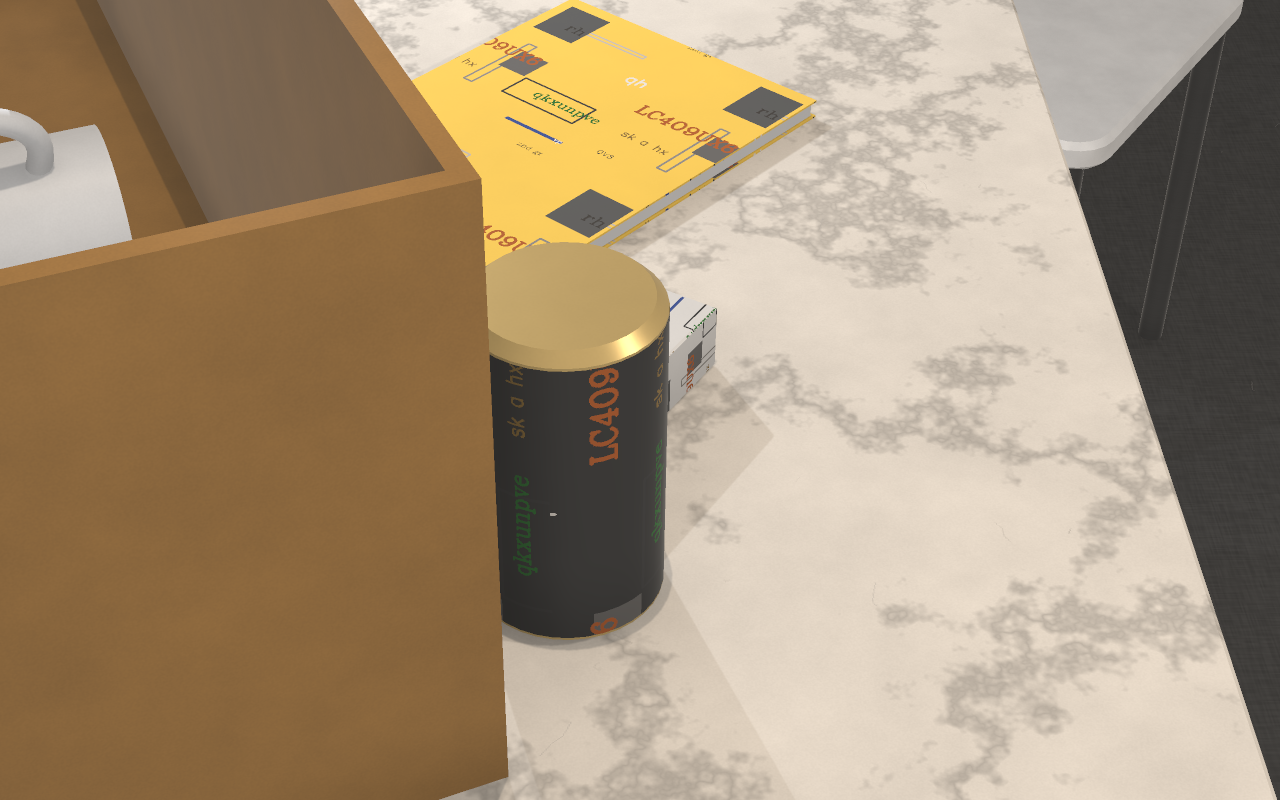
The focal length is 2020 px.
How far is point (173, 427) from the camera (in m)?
0.500
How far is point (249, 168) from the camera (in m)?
0.747
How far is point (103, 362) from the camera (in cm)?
48.1
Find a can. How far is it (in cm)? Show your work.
Location: (578, 436)
Endpoints: (575, 242), (593, 636)
Size in pixels = sqrt((593 - 575)^2 + (636 - 242)^2) = 394 px
True size: about 13.2 cm
Depth = focal length * true size / size in pixels = 2020 * 13.2 / 394 = 67.7 cm
